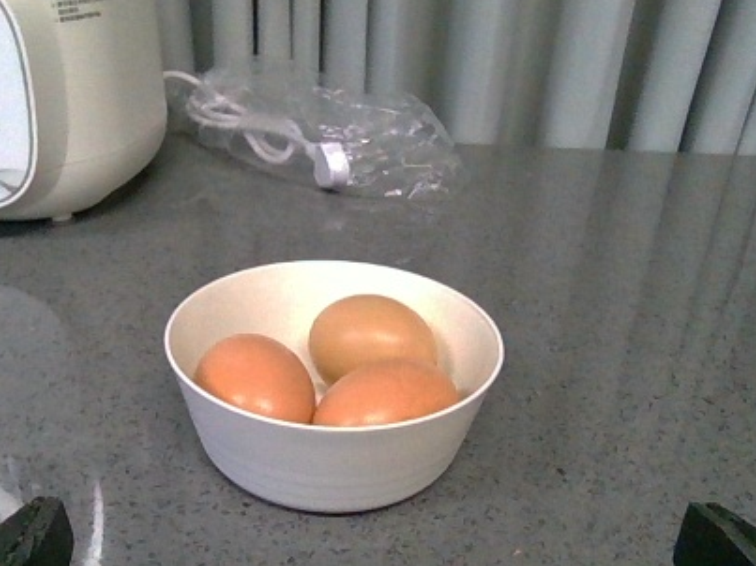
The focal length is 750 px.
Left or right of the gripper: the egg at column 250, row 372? left
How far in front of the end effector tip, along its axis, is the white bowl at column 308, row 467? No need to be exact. 11 cm
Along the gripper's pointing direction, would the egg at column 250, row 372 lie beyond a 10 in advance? no
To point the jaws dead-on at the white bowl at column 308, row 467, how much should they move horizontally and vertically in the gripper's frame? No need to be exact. 1 cm left, 8 cm down
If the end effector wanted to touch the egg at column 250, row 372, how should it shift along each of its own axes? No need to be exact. 3 cm left, 6 cm down, 14 cm forward
